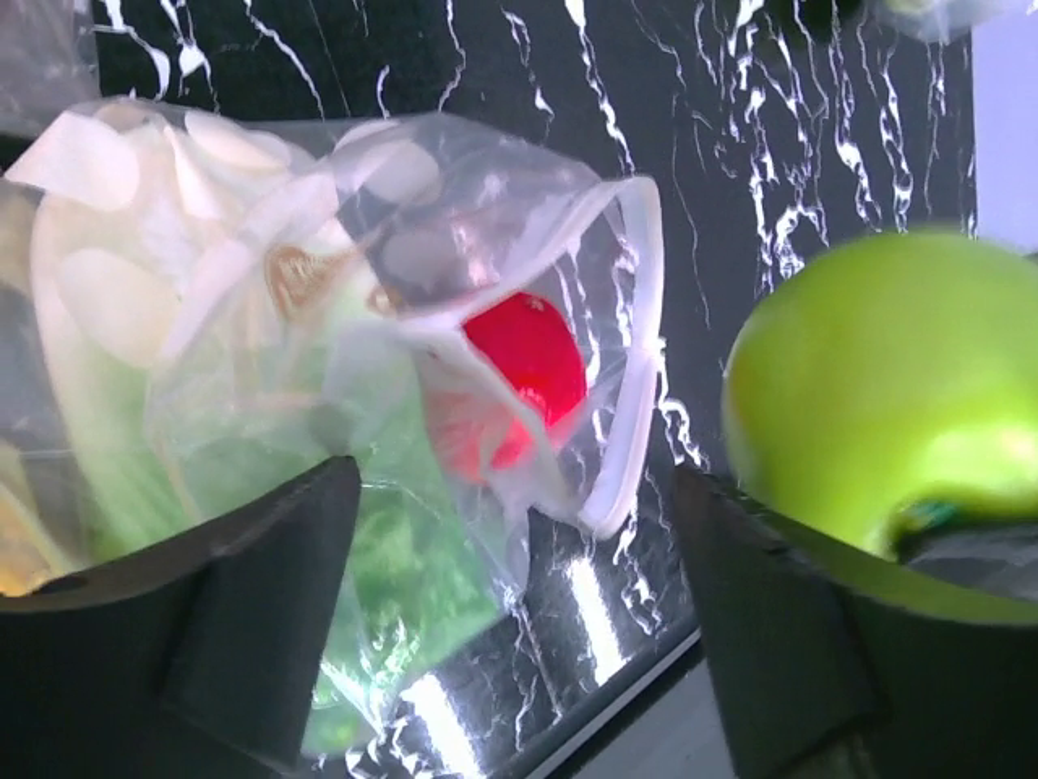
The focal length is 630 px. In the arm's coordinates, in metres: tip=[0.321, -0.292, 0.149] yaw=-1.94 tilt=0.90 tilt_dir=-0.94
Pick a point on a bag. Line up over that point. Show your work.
Bag: pixel (49, 55)
Spot straight below the gripper: (330, 399)
Gap right in the picture ≈ -0.086 m
Gap up in the picture ≈ 0.115 m
Picture right, in the arm's axes = (cos(yaw), sin(yaw)) = (cos(-1.94), sin(-1.94)) = (-0.361, -0.933)
Picture up, in the arm's axes = (-sin(yaw), cos(yaw)) = (0.933, -0.361)
Move = gap right × picture right + gap up × picture up = -0.086 × (-0.361, -0.933) + 0.115 × (0.933, -0.361) = (0.138, 0.039) m
Goal = tip + move = (0.321, -0.292) + (0.138, 0.039) = (0.459, -0.253) m
Distance to move = √(0.138² + 0.039²) = 0.143 m
Already lined up (within 0.02 m)? 0.143 ≥ 0.02, so no
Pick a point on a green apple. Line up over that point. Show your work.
Green apple: pixel (881, 393)
Spot straight below the gripper: (330, 399)
Gap right in the picture ≈ 0.042 m
Gap up in the picture ≈ 0.026 m
Picture right, in the arm's axes = (cos(yaw), sin(yaw)) = (cos(-1.94), sin(-1.94)) = (-0.361, -0.933)
Picture up, in the arm's axes = (-sin(yaw), cos(yaw)) = (0.933, -0.361)
Move = gap right × picture right + gap up × picture up = 0.042 × (-0.361, -0.933) + 0.026 × (0.933, -0.361) = (0.009, -0.049) m
Goal = tip + move = (0.321, -0.292) + (0.009, -0.049) = (0.330, -0.341) m
Distance to move = √(0.009² + (-0.049)²) = 0.050 m
Already lined up (within 0.02 m)? 0.050 ≥ 0.02, so no
